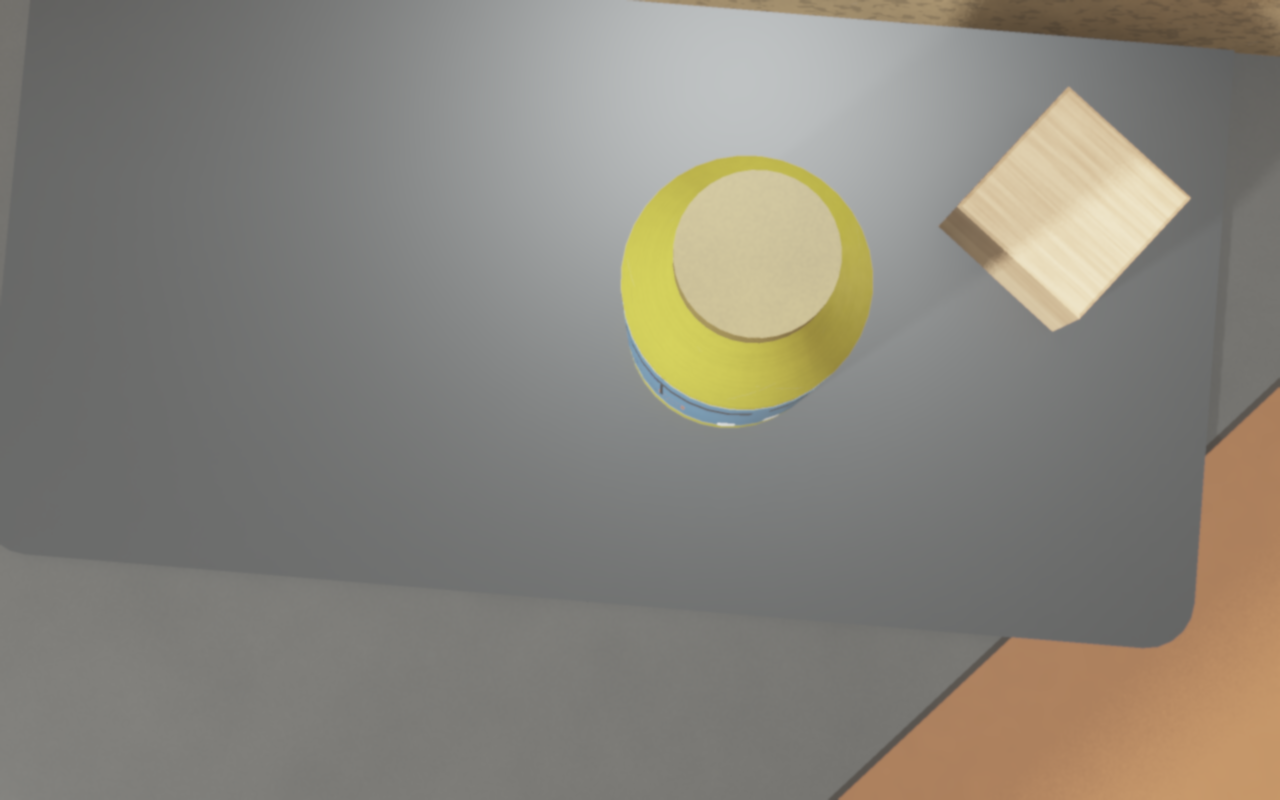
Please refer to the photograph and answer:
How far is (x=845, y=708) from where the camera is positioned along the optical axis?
571 mm

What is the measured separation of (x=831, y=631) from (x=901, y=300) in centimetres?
8.2

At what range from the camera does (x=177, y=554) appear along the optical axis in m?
0.57

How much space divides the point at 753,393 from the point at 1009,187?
0.360 ft

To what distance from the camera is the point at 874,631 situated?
0.57 m

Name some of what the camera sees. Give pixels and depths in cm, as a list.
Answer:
- bottle (743, 289): 41.9 cm

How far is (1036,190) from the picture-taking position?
21.12 inches

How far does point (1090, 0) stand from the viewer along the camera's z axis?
537mm

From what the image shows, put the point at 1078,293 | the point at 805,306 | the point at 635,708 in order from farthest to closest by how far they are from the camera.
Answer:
the point at 635,708 → the point at 1078,293 → the point at 805,306

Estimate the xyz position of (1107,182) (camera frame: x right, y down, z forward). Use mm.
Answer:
(106, -49, 536)

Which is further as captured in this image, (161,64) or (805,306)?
(161,64)

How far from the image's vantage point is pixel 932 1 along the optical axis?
0.55 m

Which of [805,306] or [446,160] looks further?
[446,160]

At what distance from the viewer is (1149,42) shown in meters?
0.57

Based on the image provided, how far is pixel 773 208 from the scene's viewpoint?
42.0 cm

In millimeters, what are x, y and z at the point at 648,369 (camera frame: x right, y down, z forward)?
(2, -6, 498)

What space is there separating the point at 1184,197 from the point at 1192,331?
0.05 meters

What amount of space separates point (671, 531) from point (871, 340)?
6.7cm
